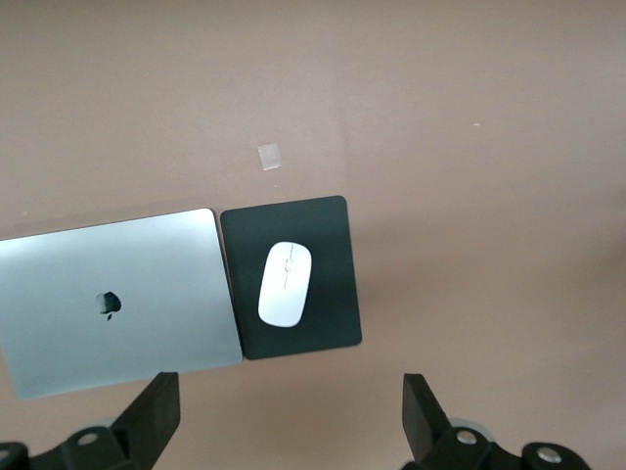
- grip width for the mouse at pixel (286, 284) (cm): 6
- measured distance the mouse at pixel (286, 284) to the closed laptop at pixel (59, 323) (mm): 299
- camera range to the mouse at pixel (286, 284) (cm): 48
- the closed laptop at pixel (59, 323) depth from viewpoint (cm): 49
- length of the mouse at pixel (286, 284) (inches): 4
